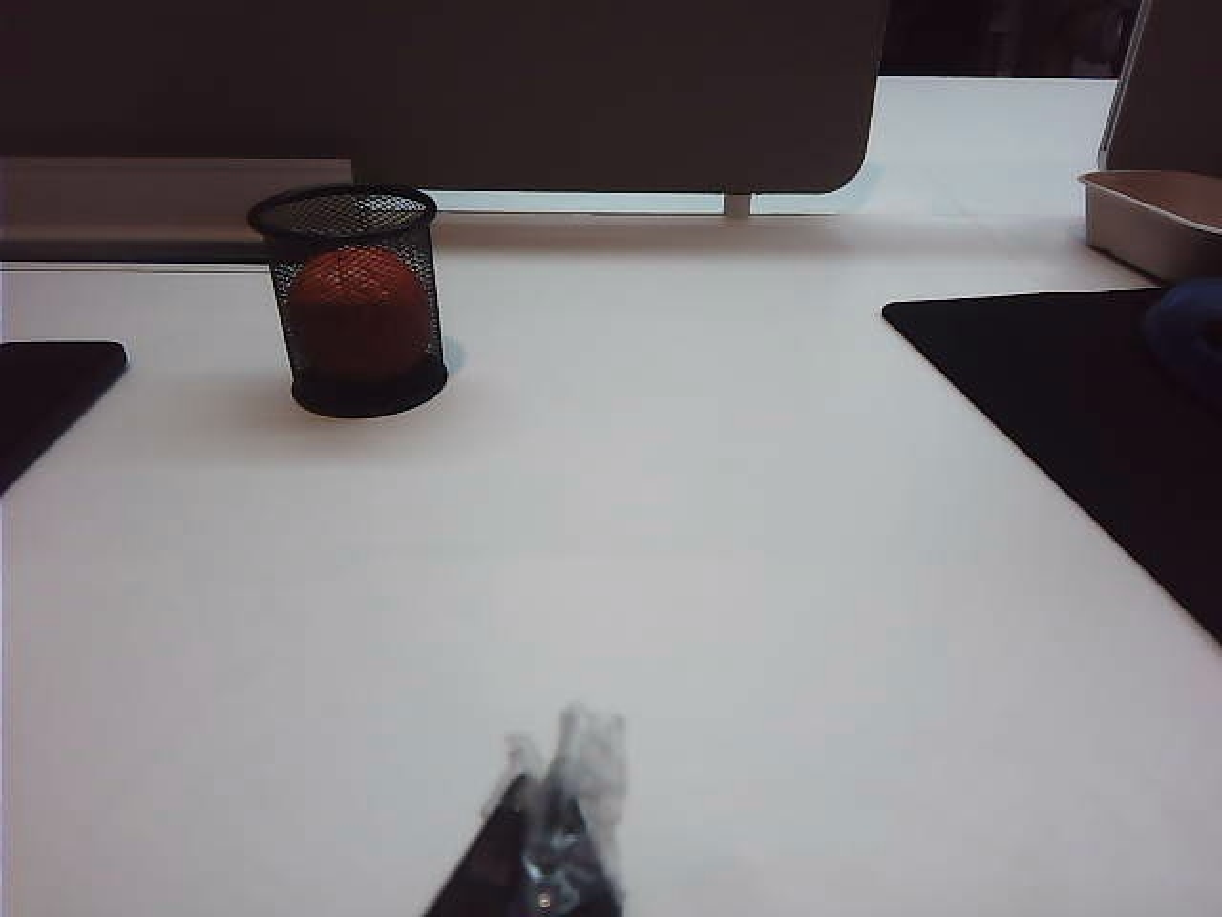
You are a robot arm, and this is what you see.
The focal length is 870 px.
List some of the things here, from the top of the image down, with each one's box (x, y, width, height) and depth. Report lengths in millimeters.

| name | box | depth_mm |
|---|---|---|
| dark desk divider panel | [0, 0, 886, 193] | 705 |
| dark desk divider panel | [1100, 0, 122, 176] | 717 |
| beige plastic tray | [1079, 170, 143, 111] | 612 |
| black mesh pen holder | [248, 185, 199, 231] | 427 |
| red ball | [286, 246, 147, 136] | 436 |
| black mat | [884, 288, 338, 354] | 492 |
| black mat | [0, 340, 128, 153] | 462 |

